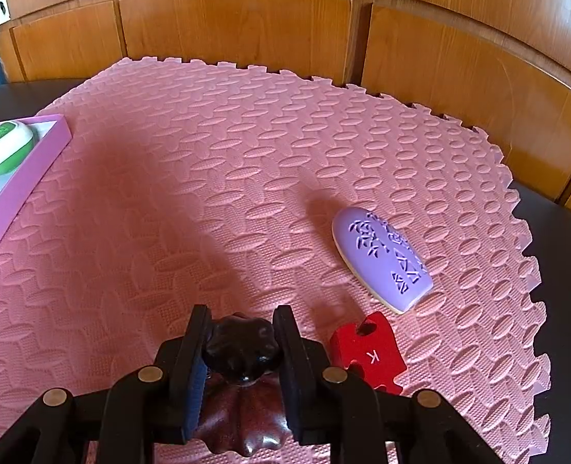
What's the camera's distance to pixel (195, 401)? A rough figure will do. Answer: 77 millimeters
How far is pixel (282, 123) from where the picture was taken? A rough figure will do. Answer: 303 millimeters
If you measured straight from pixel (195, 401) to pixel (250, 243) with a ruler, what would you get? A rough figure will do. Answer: 133 millimeters
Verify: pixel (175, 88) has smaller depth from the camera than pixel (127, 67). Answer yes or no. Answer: yes
